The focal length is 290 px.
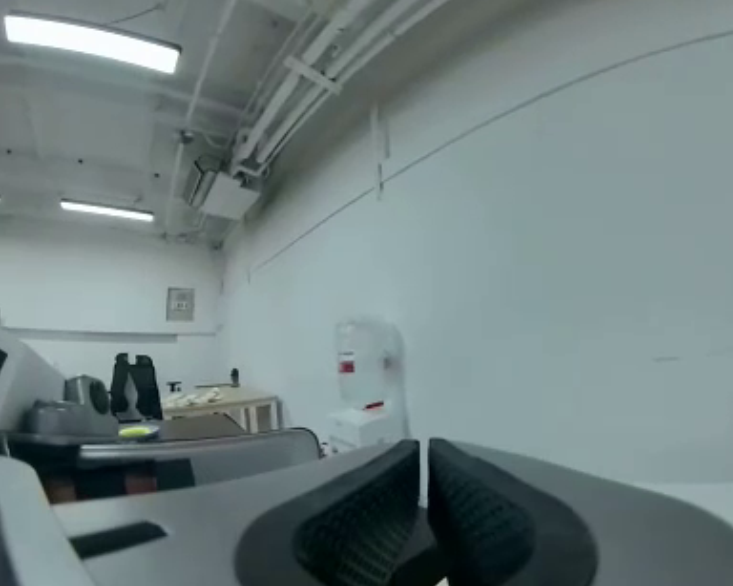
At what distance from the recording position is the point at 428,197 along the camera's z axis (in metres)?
1.35

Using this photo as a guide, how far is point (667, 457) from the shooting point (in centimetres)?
49.3

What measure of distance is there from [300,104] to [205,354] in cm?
451.7

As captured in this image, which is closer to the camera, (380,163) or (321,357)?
(380,163)

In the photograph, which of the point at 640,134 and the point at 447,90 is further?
the point at 447,90

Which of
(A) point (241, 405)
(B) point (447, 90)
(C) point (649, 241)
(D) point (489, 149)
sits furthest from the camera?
(A) point (241, 405)

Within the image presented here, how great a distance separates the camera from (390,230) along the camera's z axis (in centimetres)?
156.1

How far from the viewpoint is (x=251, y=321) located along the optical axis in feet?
11.45

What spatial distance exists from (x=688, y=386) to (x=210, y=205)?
406.4 centimetres

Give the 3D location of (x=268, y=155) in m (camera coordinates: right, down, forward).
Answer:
(-0.836, -1.117, 2.266)

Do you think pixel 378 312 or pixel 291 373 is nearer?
pixel 378 312

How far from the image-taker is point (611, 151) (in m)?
0.69

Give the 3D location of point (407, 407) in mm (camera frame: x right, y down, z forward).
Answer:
(193, 577, 1380)

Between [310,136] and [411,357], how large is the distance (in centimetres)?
223.6

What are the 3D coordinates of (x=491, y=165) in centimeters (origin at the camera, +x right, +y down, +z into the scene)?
(50.7, -54.6, 107.6)

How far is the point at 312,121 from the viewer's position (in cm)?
239.6

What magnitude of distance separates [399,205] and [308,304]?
1.14 meters

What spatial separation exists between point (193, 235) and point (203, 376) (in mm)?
2374

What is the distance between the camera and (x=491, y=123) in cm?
107.8

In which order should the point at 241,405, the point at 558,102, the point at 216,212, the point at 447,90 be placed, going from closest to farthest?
the point at 558,102
the point at 447,90
the point at 241,405
the point at 216,212

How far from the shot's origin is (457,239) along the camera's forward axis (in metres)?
1.20

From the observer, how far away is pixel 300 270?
8.005 ft

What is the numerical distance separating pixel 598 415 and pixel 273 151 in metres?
2.63
